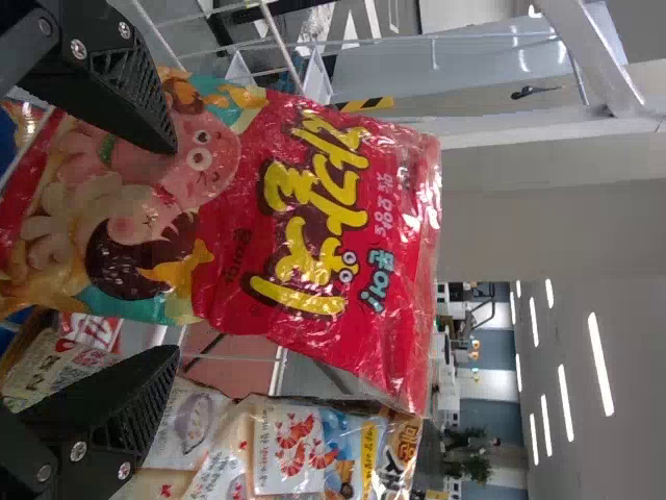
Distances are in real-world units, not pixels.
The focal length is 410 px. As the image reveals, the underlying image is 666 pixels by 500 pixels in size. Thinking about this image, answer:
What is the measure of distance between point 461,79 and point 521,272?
3.248 ft

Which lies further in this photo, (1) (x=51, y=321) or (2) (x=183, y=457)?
(1) (x=51, y=321)

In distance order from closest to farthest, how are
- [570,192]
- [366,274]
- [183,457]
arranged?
1. [183,457]
2. [366,274]
3. [570,192]

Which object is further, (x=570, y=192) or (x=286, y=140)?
(x=570, y=192)

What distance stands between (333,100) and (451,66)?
2.123 ft

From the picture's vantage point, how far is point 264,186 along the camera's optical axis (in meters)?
0.188

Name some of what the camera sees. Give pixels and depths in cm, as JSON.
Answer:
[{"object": "red bag", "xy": [333, 219], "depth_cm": 19.5}]

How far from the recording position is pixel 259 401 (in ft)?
0.595

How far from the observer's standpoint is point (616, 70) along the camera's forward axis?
22.7 cm

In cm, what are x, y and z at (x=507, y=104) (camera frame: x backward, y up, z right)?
(-183.1, 64.3, 76.1)

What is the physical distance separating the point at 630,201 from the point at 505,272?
2.078ft

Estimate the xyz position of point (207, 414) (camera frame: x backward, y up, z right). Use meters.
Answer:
(-0.166, -0.068, -0.053)

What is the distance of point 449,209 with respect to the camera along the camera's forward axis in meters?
1.827

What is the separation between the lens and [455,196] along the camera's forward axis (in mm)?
1769

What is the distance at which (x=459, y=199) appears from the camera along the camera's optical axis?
1.778 metres

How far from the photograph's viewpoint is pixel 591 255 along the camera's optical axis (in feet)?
6.167

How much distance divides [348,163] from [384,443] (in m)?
0.136

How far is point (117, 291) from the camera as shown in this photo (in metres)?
0.171
